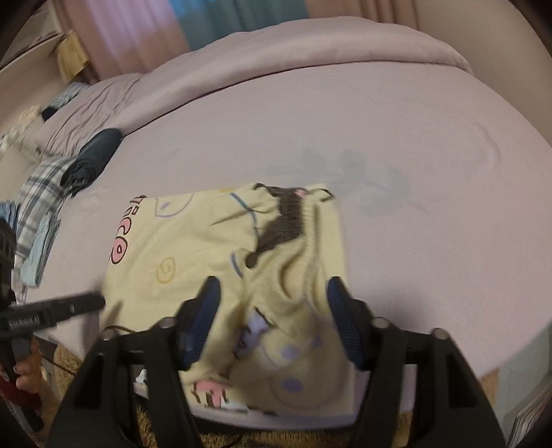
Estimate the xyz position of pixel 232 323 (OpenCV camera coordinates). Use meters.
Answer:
(-0.032, 0.073, 0.144)

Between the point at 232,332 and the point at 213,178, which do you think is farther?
the point at 213,178

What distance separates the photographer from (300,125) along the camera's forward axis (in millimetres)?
281

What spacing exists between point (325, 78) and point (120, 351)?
1.690ft

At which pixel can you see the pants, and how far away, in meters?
[191,256], 0.181 meters

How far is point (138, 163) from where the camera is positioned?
39.3 cm

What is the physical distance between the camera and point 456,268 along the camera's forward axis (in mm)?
122

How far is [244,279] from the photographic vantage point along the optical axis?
157mm

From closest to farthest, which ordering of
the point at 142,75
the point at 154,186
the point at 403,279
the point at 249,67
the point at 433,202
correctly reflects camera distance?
the point at 403,279, the point at 433,202, the point at 154,186, the point at 249,67, the point at 142,75

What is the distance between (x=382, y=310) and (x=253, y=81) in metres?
0.57

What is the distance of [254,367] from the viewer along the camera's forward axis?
128 mm

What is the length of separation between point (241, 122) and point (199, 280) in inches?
11.09

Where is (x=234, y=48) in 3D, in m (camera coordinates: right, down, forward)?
(-0.163, -0.683, 0.623)

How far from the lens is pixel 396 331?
0.213 ft

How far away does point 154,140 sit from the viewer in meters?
0.44

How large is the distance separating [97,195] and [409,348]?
0.60 m

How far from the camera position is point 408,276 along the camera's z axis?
13.4 centimetres

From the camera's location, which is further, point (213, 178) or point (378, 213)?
point (213, 178)
